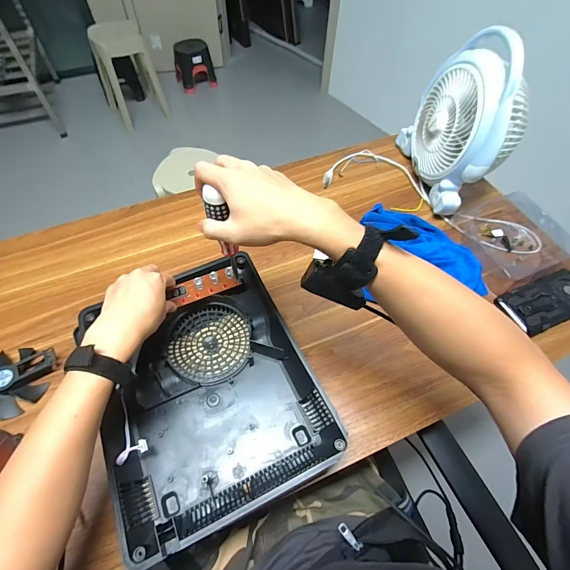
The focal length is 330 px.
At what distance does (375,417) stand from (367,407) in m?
0.017

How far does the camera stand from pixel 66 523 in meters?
0.271

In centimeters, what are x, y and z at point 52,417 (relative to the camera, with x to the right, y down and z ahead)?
(-21.6, 12.4, 29.2)

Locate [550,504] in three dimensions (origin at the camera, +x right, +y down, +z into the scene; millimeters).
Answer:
(195, 162, 237)

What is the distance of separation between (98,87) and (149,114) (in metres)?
0.318

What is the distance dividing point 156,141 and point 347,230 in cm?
239.9

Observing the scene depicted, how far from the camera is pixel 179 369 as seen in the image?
18.52 inches

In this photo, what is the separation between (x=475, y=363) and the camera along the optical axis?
0.976 ft

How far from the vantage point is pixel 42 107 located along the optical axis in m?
1.973

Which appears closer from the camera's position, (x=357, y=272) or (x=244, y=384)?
(x=357, y=272)

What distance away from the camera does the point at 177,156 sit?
112.6cm

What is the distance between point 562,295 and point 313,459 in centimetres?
51.2

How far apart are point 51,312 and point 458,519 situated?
0.738m

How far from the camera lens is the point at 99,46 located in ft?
5.856

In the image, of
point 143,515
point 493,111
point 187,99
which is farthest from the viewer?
point 187,99

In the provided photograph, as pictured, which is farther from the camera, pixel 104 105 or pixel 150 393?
pixel 104 105

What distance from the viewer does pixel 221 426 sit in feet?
1.410

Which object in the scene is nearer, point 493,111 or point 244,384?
point 244,384

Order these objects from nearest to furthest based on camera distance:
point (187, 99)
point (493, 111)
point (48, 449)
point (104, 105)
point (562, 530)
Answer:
point (562, 530) < point (48, 449) < point (493, 111) < point (104, 105) < point (187, 99)

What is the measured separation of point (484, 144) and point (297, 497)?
66.7 centimetres

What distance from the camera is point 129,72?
2230 millimetres

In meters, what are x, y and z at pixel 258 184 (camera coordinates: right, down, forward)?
(-0.027, -0.098, 0.327)

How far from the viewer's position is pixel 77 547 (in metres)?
0.365
